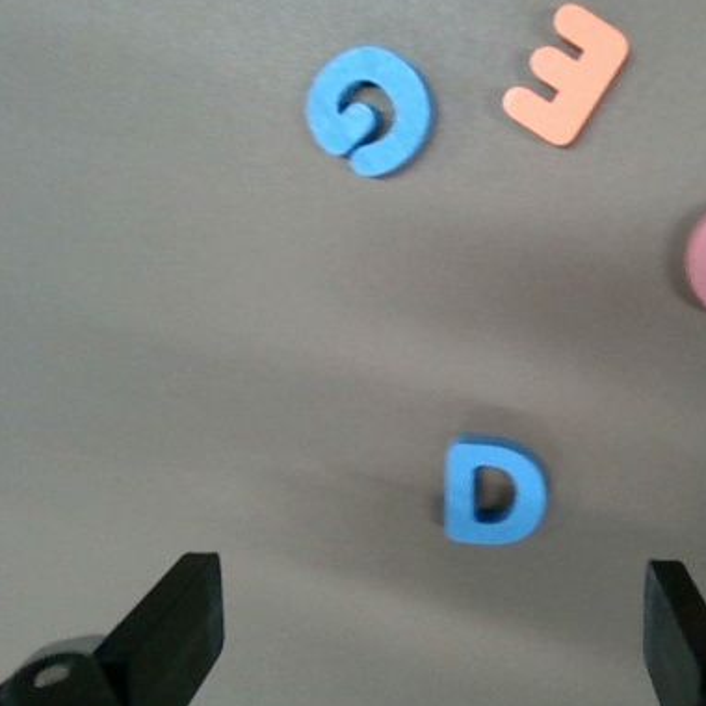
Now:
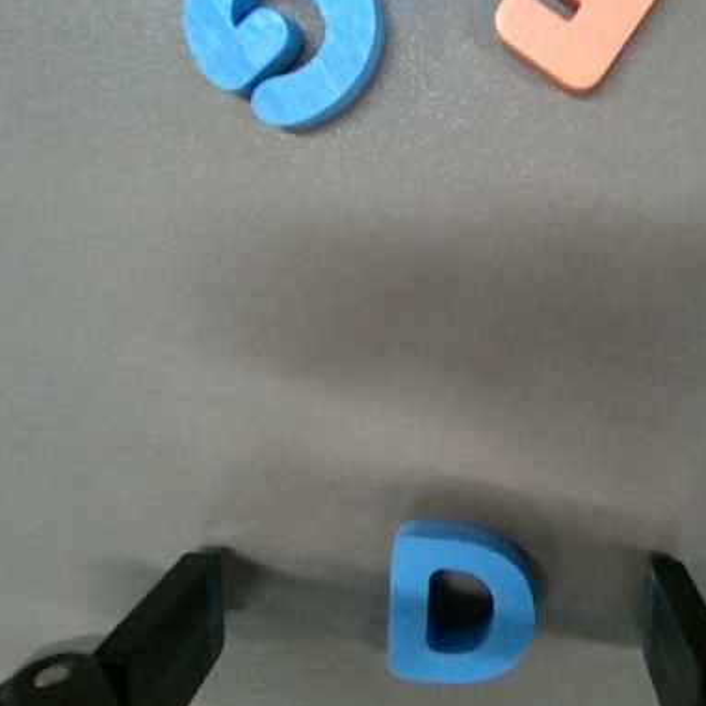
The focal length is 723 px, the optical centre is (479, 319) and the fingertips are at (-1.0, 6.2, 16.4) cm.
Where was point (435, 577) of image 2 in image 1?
[476, 470]
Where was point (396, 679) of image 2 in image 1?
[450, 541]
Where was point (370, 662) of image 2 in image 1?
[432, 530]
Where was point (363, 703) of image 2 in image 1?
[427, 559]
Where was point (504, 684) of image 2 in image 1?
[527, 545]
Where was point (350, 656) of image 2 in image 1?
[419, 528]
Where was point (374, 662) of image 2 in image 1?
[434, 530]
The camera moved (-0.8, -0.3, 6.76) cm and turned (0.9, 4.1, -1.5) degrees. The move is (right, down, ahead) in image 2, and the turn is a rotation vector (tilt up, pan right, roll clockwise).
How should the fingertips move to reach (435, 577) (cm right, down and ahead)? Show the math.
Same point in image 1: (476, 470)
Lens distortion: small
Without the rotation = (476, 470) rotated by (-0.9, -4.1, 1.5) degrees = (420, 482)
Disparity in y = 482 - 577 = -95 px
Pixels from centre = 482 - 319 = 163 px
Depth = (focal length · move down - pixels from centre · move ahead) / disparity = (723 · (-0.3) - 163 · 6.76) / (-95) = (-216.9 - 1101.88) / (-95) = -1318.78 / (-95) = 13.9 cm
Right of the camera = (x - centre x) · depth / focal length = (435 - 479) · 13.9 / 723 = -0.8 cm
Down from the camera = (y - centre y) · depth / focal length = (577 - 319) · 13.9 / 723 = 5.0 cm
From the fingertips = (right, down, depth) - fingertips = (-0.8, 5.0, 13.9) - (-1.0, 6.2, 16.4) = (0.2, -1.2, -2.5) cm
Between the fingers? maybe
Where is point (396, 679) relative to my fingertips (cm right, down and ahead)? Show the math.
Same point in image 1: (450, 541)
Lens distortion: small
Without the rotation = (450, 541) rotated by (-0.9, -4.1, 1.5) degrees = (392, 553)
Disparity in y = 553 - 679 = -126 px
Pixels from centre = 553 - 319 = 234 px
Depth = (focal length · move down - pixels from centre · move ahead) / disparity = (723 · (-0.3) - 234 · 6.76) / (-126) = (-216.9 - 1581.84) / (-126) = -1798.74 / (-126) = 14.3 cm
Right of the camera = (x - centre x) · depth / focal length = (396 - 479) · 14.3 / 723 = -1.6 cm
Down from the camera = (y - centre y) · depth / focal length = (679 - 319) · 14.3 / 723 = 7.1 cm
From the fingertips = (right, down, depth) - fingertips = (-1.6, 7.1, 14.3) - (-1.0, 6.2, 16.4) = (-0.6, 0.9, -2.1) cm
Between the fingers? yes
